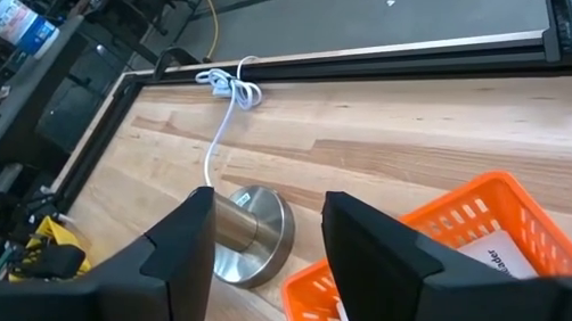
Viewed through the wrist-mounted camera, the orange basket at (x=488, y=205) is displaced vertically from the gripper's boresight by 5.3 centimetres down.
The remaining forward travel before the fingers are even with the orange basket at (x=488, y=205) is 8.6 centimetres.
To be in line with the orange basket at (x=488, y=205), the fingertips should slide 13.1 centimetres to the right.
